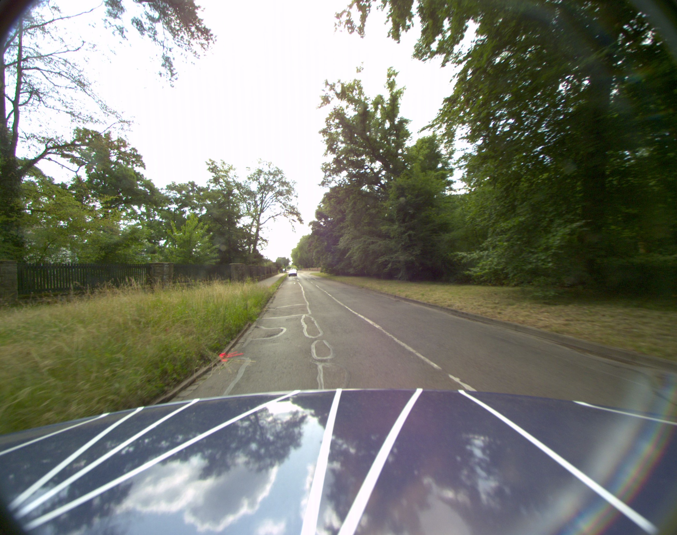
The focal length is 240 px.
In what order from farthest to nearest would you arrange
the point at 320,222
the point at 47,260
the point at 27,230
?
1. the point at 320,222
2. the point at 47,260
3. the point at 27,230

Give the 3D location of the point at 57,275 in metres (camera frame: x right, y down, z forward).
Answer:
(-12.77, 0.26, 10.74)

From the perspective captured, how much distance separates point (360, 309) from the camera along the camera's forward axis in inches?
380

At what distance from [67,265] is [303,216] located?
129 ft

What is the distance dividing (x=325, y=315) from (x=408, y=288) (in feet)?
26.1

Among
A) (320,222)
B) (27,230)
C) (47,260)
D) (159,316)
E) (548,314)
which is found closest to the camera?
(159,316)

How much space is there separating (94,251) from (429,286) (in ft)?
68.9

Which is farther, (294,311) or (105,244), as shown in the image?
(105,244)

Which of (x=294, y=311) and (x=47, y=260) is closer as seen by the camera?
(x=294, y=311)

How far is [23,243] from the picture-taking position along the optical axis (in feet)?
40.4

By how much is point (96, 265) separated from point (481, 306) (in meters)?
19.6

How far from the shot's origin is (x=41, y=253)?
1350cm

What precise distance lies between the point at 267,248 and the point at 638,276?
48.0m

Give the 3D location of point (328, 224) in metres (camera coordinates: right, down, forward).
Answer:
(-1.82, -6.99, 36.69)

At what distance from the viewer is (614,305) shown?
7609 millimetres

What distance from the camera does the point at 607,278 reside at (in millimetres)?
9508

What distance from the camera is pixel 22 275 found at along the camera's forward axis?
9.88 meters

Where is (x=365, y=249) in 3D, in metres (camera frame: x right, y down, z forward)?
(2.39, -1.92, 21.80)

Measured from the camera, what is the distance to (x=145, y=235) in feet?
51.9

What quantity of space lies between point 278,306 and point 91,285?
31.0 ft

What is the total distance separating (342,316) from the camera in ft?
27.4

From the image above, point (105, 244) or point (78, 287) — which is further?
point (105, 244)

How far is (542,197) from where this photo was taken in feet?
24.3
